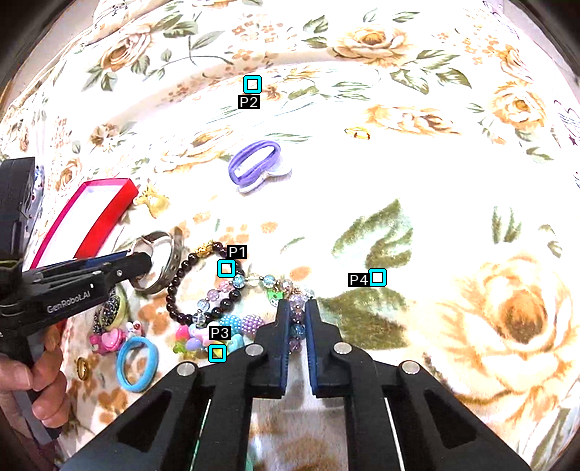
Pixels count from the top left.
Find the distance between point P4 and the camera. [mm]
122 millimetres
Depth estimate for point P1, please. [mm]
150 millimetres
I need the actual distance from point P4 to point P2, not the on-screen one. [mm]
418 millimetres
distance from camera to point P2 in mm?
340 millimetres
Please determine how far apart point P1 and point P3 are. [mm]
62 millimetres
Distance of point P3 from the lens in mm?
104 millimetres
